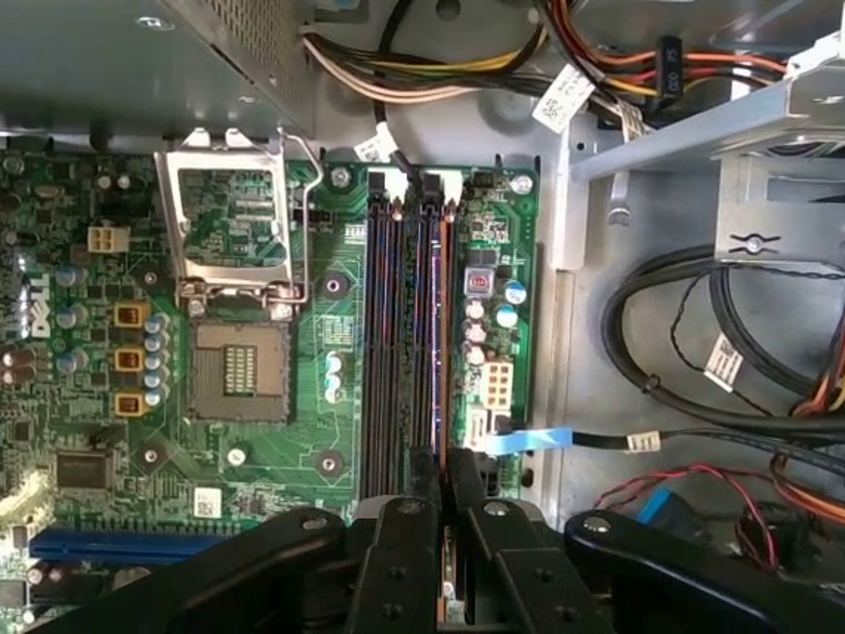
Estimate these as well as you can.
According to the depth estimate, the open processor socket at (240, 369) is 9 in from the camera.
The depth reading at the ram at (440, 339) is 9 in.
